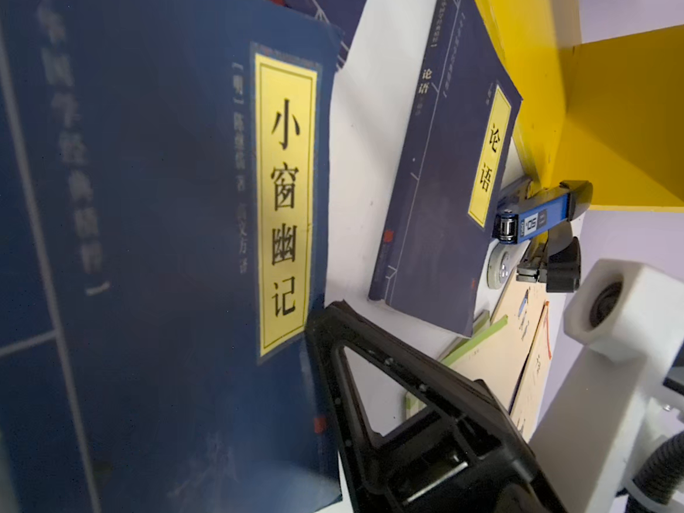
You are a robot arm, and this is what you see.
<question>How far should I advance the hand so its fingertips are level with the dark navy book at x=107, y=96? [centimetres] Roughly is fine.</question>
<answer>Close to 3 centimetres.</answer>
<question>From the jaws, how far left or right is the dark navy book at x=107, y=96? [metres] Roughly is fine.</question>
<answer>For the dark navy book at x=107, y=96: 0.04 metres to the left.</answer>
